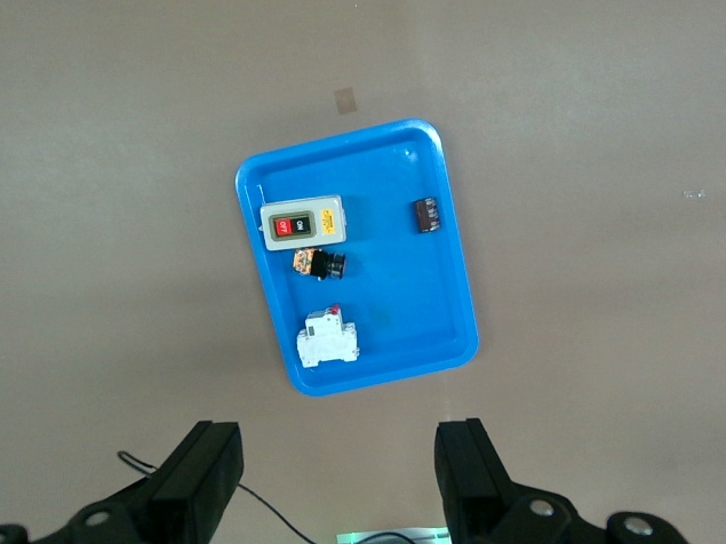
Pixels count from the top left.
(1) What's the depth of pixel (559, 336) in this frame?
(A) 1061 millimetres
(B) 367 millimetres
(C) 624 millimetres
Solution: (C)
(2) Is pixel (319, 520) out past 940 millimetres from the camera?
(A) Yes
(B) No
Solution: (B)
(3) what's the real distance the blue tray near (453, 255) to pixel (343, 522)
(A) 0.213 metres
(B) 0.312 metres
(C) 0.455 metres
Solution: (C)
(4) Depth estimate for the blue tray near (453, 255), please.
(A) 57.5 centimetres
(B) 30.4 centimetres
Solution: (A)
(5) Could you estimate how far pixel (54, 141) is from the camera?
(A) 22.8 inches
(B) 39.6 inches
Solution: (A)
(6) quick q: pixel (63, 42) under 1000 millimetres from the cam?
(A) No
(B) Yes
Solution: (B)
